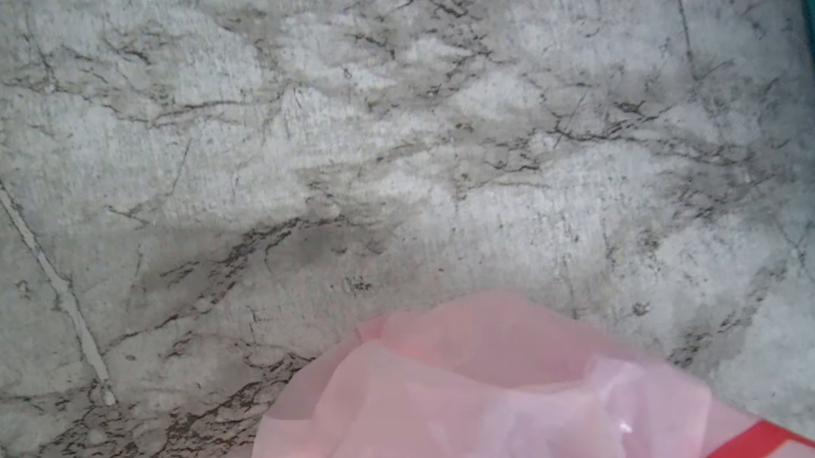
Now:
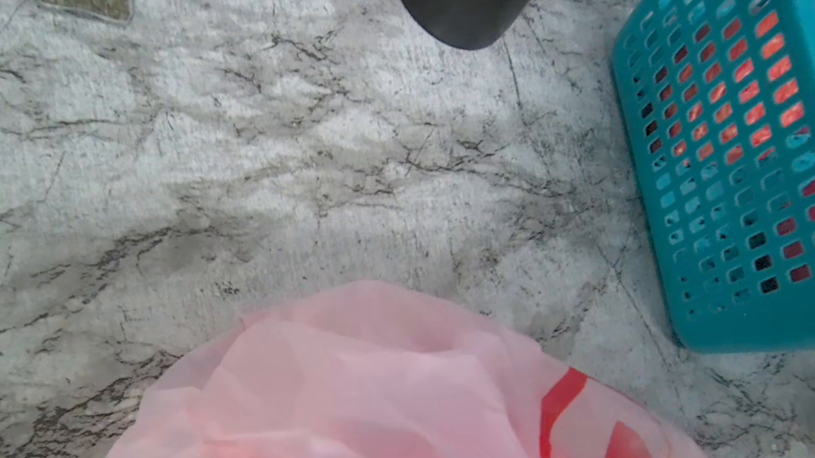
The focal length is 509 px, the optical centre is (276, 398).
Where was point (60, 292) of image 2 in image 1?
[190, 292]
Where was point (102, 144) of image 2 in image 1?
[228, 128]
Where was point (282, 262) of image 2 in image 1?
[417, 252]
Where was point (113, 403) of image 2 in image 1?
[243, 409]
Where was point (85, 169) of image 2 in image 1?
[212, 156]
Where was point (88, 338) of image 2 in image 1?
[218, 341]
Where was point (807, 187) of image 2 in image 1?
out of view
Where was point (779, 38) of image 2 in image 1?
out of view
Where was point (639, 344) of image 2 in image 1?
out of view
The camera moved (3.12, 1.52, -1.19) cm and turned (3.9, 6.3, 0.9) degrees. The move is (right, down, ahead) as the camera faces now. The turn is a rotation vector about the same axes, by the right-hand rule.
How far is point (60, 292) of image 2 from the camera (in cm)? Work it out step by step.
In image 1: (190, 292)
Lens distortion: small
With the camera's turn undone = (190, 292) rotated by (-3.9, -6.3, -0.9) degrees = (131, 327)
Parallax in x = 131 - 60 = 71 px
Pixels from centre = 131 - 276 = -145 px
Depth = (focal length · move right - pixels from centre · move ahead) / parallax = (509 · 3.12 - (-145) · (-1.19)) / 71 = (1588.08 - 172.55) / 71 = 1415.53 / 71 = 19.9 cm
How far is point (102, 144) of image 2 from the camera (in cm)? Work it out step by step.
In image 1: (228, 128)
Lens distortion: small, but non-square pixels can throw off triangulation
Depth ≈ 21.4 cm
